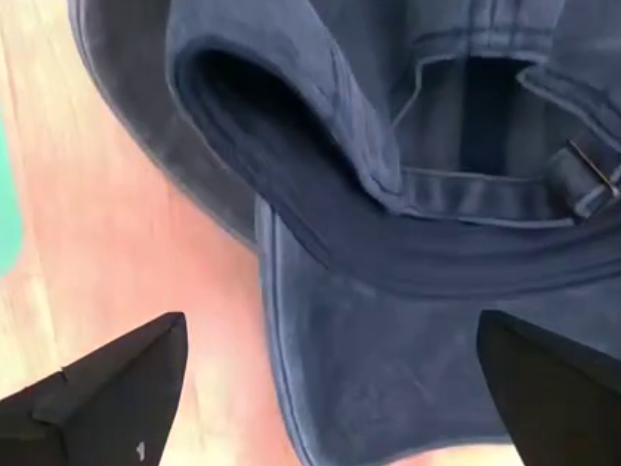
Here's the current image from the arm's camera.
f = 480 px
Between the spot at x=402, y=36 and the dark blue hat at x=444, y=201, the greater distance from the camera belongs to the dark blue hat at x=444, y=201.
Along the camera's viewing axis, the spot at x=204, y=79 is 3.5 in out.
Relative to the camera, the spot at x=414, y=369 sits at a depth of 6.3 in.
The difference in camera distance, the spot at x=77, y=120 minus the spot at x=598, y=373, is 3.3 in.
